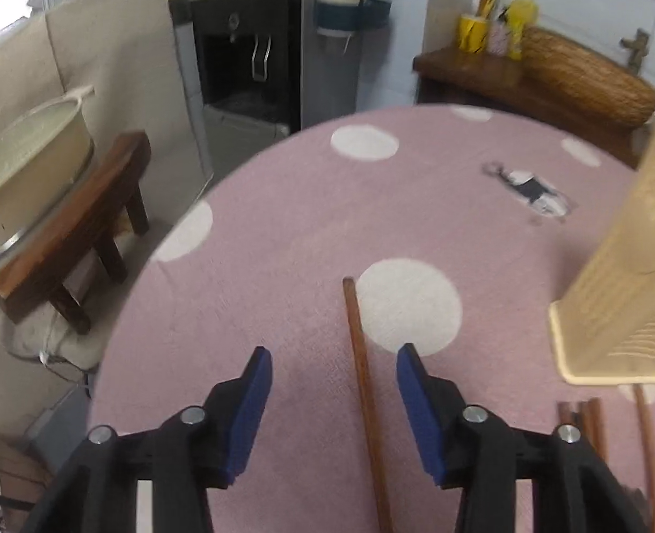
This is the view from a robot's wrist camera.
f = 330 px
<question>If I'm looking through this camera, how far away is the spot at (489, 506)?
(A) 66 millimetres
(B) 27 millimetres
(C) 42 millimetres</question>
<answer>C</answer>
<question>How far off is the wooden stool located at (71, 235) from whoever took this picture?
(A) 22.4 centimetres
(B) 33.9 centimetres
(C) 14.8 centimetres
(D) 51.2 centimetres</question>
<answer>A</answer>
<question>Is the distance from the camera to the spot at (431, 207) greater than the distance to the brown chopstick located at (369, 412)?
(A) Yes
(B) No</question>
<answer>A</answer>
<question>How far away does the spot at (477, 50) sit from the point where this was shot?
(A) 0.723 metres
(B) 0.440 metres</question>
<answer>A</answer>
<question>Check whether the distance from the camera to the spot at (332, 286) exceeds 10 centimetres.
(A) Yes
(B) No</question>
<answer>A</answer>
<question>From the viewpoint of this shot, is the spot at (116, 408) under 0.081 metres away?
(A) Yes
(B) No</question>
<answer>B</answer>
